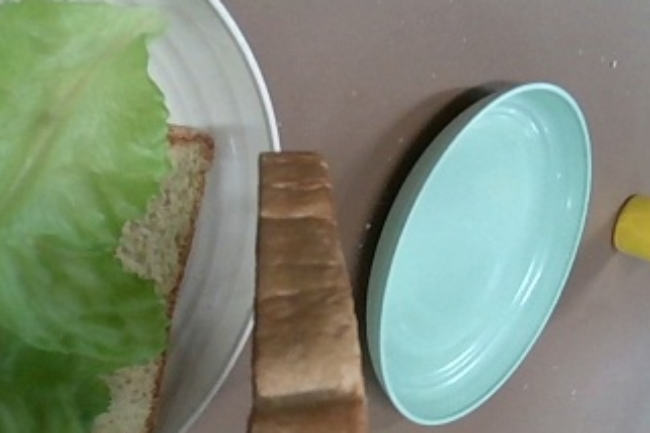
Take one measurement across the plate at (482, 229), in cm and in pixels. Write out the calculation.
Physical size ≈ 19.7 cm
Edges: (397, 408), (557, 87)
Size in pixels = √((557 - 397)² + (408 - 87)²) = 359 px
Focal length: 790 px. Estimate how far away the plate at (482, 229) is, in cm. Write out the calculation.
Depth = focal length · physical size / size in pixels = 790 · 19.7 / 359 = 43.4 cm
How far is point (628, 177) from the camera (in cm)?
61.5
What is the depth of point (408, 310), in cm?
42.9
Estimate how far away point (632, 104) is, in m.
0.569
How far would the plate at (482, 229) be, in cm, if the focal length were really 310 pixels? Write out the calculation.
Depth = focal length · physical size / size in pixels = 310 · 19.7 / 359 = 17.0 cm
